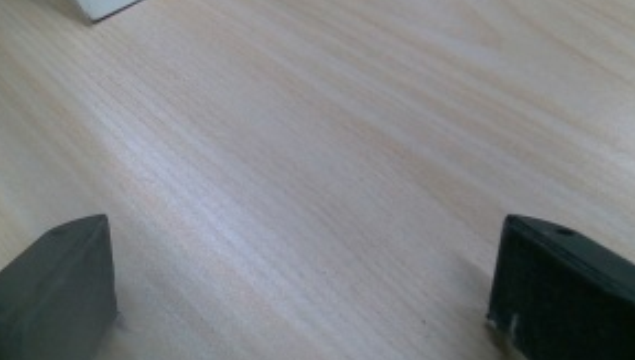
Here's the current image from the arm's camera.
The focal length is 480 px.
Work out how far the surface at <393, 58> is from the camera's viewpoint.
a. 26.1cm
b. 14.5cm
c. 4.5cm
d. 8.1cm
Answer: b
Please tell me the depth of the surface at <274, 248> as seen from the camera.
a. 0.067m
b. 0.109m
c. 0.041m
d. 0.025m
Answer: b
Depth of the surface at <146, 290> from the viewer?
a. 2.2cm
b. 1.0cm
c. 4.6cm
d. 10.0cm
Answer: d
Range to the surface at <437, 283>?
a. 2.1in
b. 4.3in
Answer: b
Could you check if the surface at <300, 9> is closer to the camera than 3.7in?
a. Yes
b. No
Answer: b
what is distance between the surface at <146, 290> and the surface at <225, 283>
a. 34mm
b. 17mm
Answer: b
